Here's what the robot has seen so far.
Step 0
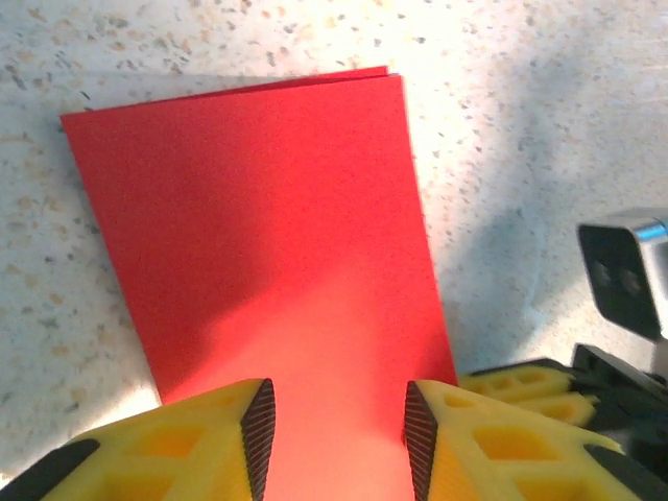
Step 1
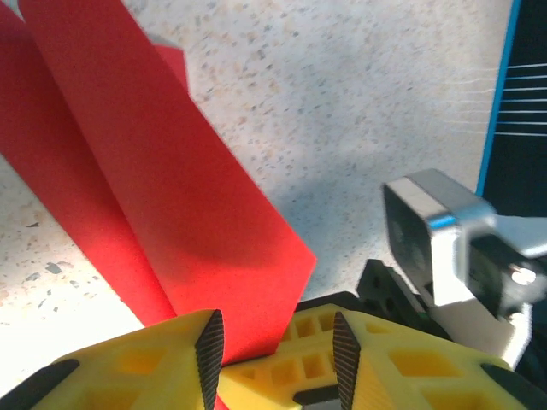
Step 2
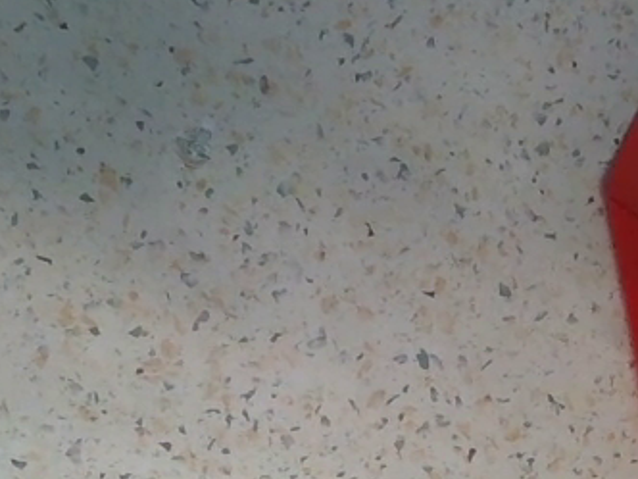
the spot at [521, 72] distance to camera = 17.9 centimetres
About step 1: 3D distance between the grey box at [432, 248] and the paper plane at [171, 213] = 8.8 centimetres
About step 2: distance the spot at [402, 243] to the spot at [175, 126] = 5.7 centimetres
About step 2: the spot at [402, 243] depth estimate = 17.5 centimetres
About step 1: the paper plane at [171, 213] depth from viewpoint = 10.9 centimetres
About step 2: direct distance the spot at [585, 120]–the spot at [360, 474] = 10.2 centimetres
